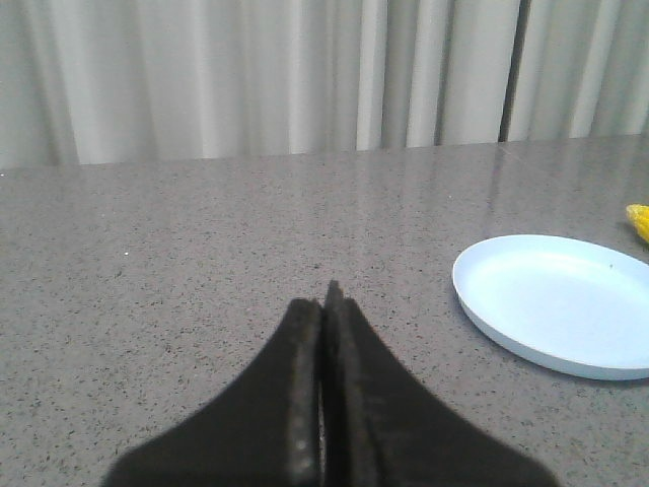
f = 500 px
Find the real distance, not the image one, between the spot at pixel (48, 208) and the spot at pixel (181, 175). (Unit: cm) About 16.7 centimetres.
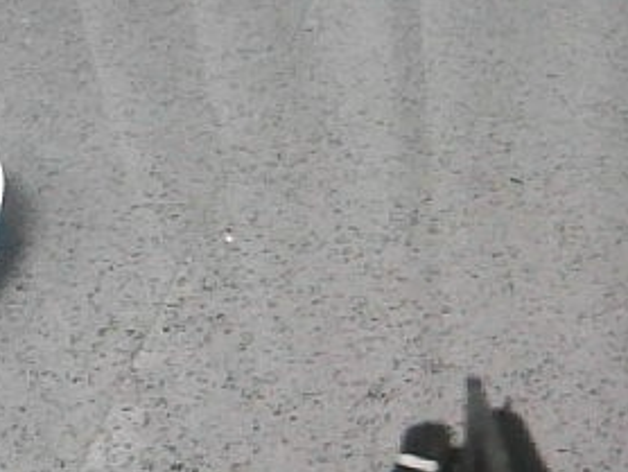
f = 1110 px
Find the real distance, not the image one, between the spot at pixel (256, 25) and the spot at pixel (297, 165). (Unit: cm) About 15.3 centimetres.
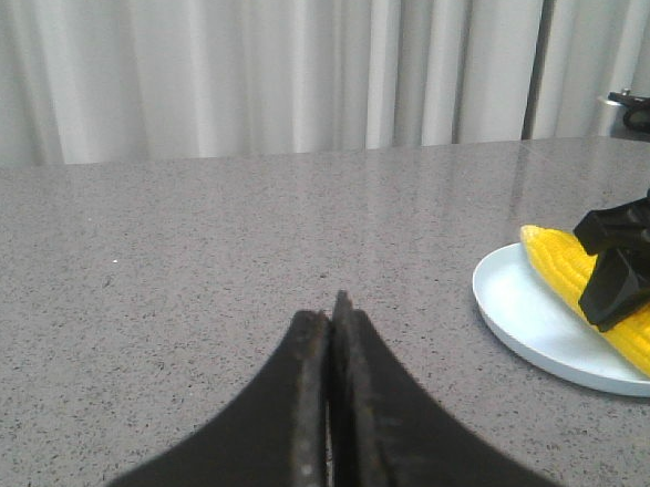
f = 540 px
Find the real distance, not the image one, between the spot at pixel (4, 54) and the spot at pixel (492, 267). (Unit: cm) About 62.8 centimetres.
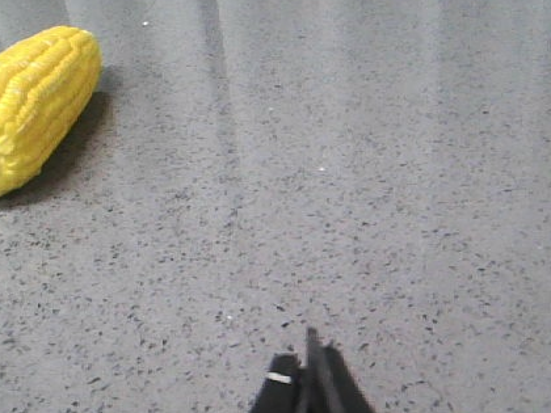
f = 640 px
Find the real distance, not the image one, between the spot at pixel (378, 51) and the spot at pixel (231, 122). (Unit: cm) About 13.8 centimetres.
